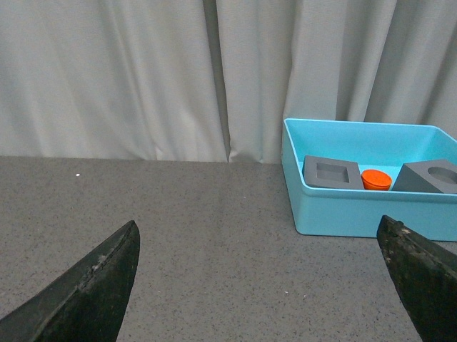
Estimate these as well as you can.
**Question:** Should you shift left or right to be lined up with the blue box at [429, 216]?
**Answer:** I'm going with right.

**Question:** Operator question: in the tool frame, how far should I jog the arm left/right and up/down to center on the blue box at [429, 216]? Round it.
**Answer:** Shift 11 in to the right and 8 in down.

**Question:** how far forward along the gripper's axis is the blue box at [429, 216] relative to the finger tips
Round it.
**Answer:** 10 in more.

